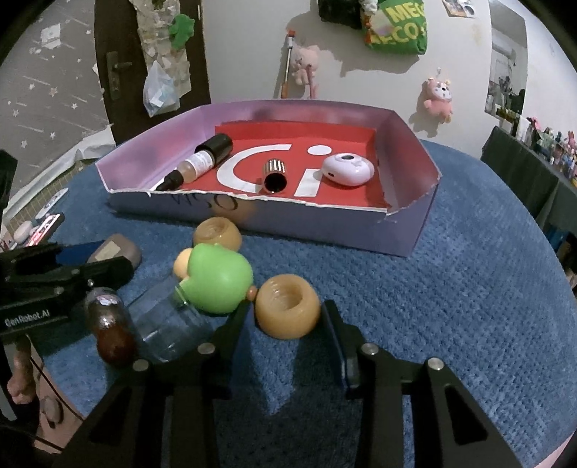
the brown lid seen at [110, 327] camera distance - 8.8 cm
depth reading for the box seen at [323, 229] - 15.4 cm
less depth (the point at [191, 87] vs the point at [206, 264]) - the point at [206, 264]
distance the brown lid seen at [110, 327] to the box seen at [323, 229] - 14.8 cm
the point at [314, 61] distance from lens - 94.4 cm
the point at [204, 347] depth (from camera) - 7.3 cm
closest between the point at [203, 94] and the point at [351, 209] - the point at [351, 209]
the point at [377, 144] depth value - 29.2 cm
